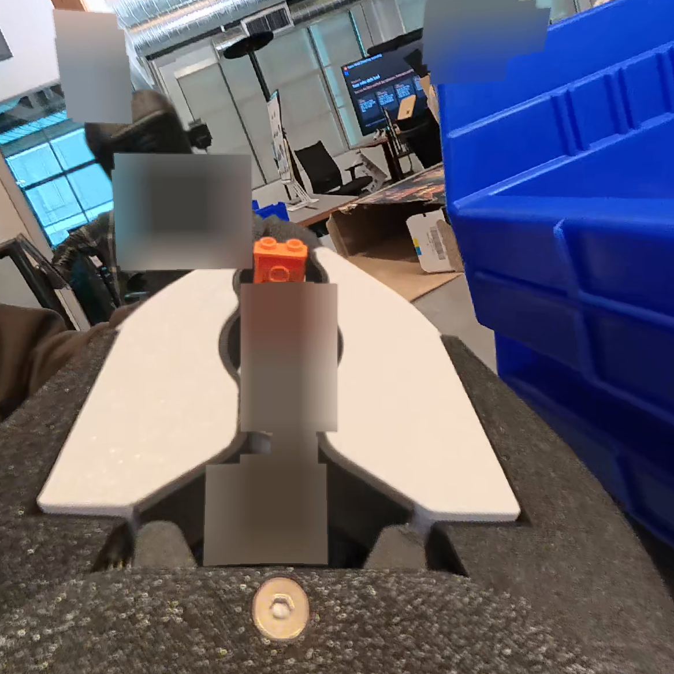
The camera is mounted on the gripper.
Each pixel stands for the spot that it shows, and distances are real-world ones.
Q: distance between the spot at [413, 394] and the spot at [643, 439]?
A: 10.3 centimetres
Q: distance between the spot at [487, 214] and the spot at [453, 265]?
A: 33.0 centimetres
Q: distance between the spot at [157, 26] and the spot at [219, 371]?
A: 580.0 centimetres
